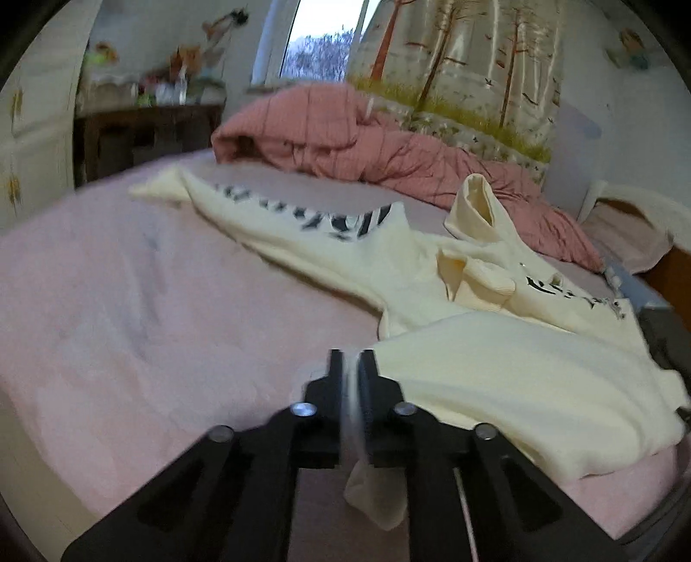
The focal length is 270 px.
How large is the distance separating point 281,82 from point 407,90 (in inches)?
31.55

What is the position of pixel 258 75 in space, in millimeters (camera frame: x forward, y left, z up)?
(1162, 520, 1300)

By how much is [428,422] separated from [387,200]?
23.23 inches

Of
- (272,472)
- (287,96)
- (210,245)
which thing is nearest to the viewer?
(272,472)

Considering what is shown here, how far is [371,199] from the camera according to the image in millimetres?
576

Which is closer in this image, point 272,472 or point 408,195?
point 272,472

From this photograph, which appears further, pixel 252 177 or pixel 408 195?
pixel 408 195

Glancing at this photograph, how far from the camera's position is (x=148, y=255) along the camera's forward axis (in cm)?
22.0

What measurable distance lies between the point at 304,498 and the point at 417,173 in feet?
2.594

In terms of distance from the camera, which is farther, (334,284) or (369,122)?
(369,122)

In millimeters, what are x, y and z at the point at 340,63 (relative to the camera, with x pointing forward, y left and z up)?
(1151, 18, 1334)

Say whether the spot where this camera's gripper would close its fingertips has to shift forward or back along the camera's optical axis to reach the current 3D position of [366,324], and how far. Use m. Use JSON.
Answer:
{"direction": "forward", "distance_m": 0.084}

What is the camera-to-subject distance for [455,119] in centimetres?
102.3

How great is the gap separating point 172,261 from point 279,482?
243 mm

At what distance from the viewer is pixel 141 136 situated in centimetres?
100.4

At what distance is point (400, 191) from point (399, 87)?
0.726m

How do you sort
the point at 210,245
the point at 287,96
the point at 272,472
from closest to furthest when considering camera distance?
the point at 272,472
the point at 210,245
the point at 287,96

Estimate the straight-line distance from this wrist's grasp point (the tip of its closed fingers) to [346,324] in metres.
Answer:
0.078

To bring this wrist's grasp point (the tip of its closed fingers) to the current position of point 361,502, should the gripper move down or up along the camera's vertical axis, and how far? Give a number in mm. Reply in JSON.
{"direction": "down", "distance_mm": 63}

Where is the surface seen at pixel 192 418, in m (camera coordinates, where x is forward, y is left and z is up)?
(0.115, 0.082, -0.070)

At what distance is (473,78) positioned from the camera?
2.823ft

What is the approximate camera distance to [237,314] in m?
0.189

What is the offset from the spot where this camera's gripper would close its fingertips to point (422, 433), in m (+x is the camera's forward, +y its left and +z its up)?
(-0.064, -0.023, -0.007)

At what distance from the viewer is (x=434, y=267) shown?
0.925 ft

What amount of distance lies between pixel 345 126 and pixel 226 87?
1210 millimetres

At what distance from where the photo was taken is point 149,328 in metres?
0.152

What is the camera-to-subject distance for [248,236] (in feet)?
0.928
